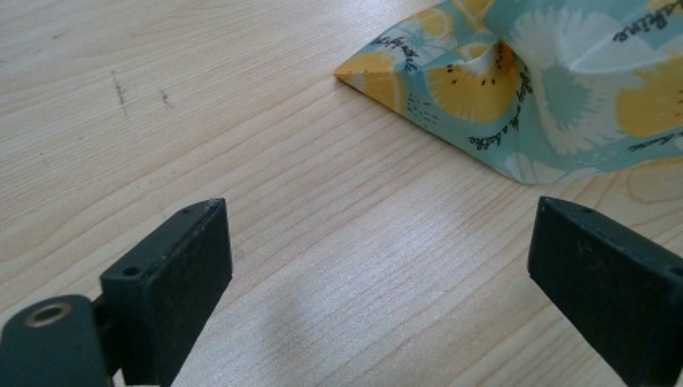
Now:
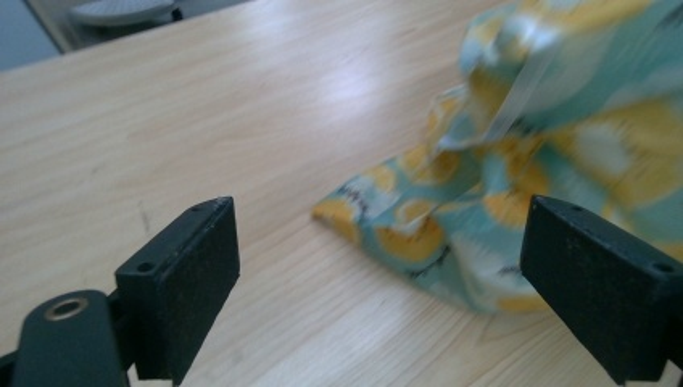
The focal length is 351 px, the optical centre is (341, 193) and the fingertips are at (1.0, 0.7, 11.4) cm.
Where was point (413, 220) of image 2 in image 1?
[483, 53]
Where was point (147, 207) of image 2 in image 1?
[122, 76]
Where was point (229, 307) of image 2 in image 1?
[227, 192]
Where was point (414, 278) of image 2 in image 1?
[484, 149]
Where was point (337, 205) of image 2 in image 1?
[371, 58]
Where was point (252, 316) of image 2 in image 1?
[257, 203]
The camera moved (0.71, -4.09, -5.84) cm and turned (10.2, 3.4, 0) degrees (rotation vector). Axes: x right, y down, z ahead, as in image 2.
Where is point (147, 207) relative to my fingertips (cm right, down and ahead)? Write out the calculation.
Same point in image 1: (122, 76)
Lens distortion: small
Without the rotation = (122, 76) rotated by (-10.2, -3.4, 0) degrees = (102, 139)
Parallax in y = 139 - 207 = -68 px
Pixels from centre = 139 - 193 = -54 px
Depth = (focal length × move down - pixels from centre × move ahead) / parallax = (351 × (-4.09) - (-54) × (-5.84)) / (-68) = (-1435.59 - 315.36) / (-68) = -1750.95 / (-68) = 25.7 cm
Right of the camera ≈ -14.4 cm
Down from the camera ≈ 1.0 cm
From the fingertips = (right, down, depth) - fingertips = (-14.4, 1.0, 25.7) - (1.0, 0.7, 11.4) = (-15.4, 0.3, 14.3) cm
Would closing now pinch that exact spot? no
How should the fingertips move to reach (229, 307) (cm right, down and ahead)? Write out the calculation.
Same point in image 1: (227, 192)
Lens distortion: small
Without the rotation = (227, 192) rotated by (-10.2, -3.4, 0) degrees = (201, 256)
Parallax in y = 256 - 307 = -51 px
Pixels from centre = 256 - 193 = 63 px
Depth = (focal length × move down - pixels from centre × move ahead) / parallax = (351 × (-4.09) - 63 × (-5.84)) / (-51) = (-1435.59 - (-367.92)) / (-51) = -1067.67 / (-51) = 20.9 cm
Right of the camera = (x - centre x) × depth / focal length = (229 - 341) × 20.9 / 351 = -6.7 cm
Down from the camera = (y - centre y) × depth / focal length = (307 - 193) × 20.9 / 351 = 6.8 cm
From the fingertips = (right, down, depth) - fingertips = (-6.7, 6.8, 20.9) - (1.0, 0.7, 11.4) = (-7.7, 6.1, 9.5) cm
Would closing now pinch that exact spot? no
